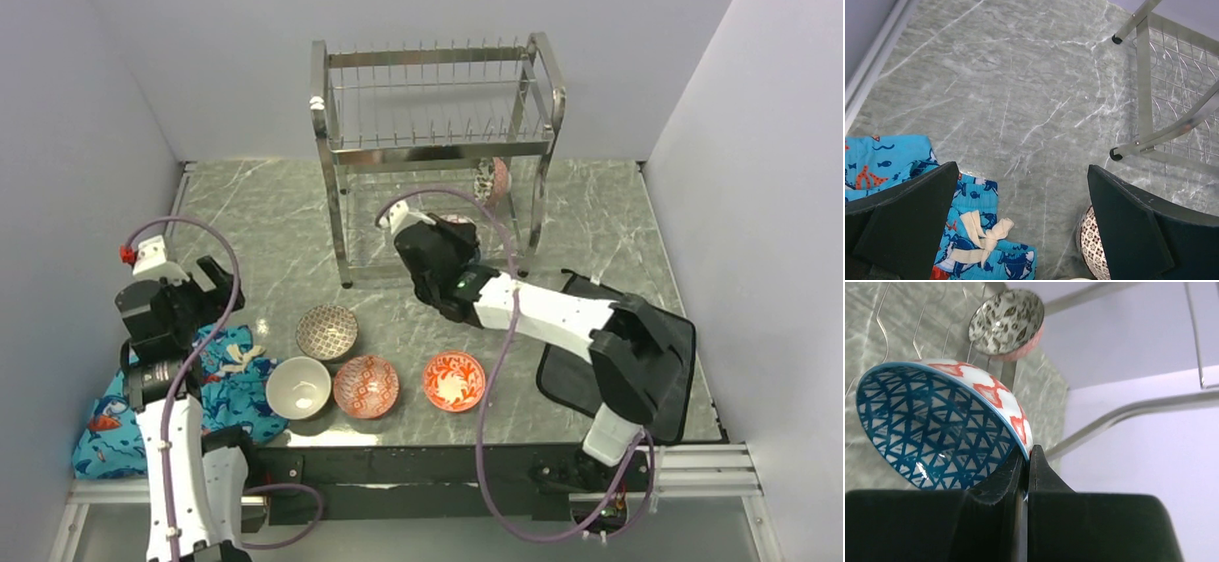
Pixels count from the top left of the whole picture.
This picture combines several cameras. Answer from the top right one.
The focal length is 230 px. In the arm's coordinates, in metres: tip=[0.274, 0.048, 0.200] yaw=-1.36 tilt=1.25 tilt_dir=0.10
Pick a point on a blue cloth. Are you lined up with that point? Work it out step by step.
Blue cloth: at (897, 157)
Going straight down, the gripper lands at: (989, 196)
Error right in the image ≈ -0.120 m
Error up in the image ≈ 0.044 m
Image right, in the arm's axes = (cos(yaw), sin(yaw)) = (cos(-1.36), sin(-1.36)) = (0.209, -0.978)
Image up, in the arm's axes = (-sin(yaw), cos(yaw)) = (0.978, 0.209)
Move = error right × image right + error up × image up = -0.120 × (0.209, -0.978) + 0.044 × (0.978, 0.209) = (0.018, 0.127) m
Target = tip + move = (0.274, 0.048) + (0.018, 0.127) = (0.292, 0.175) m
Length of the move = √(0.018² + 0.127²) = 0.128 m
Lined up (within 0.02 m)? 0.128 ≥ 0.02, so no
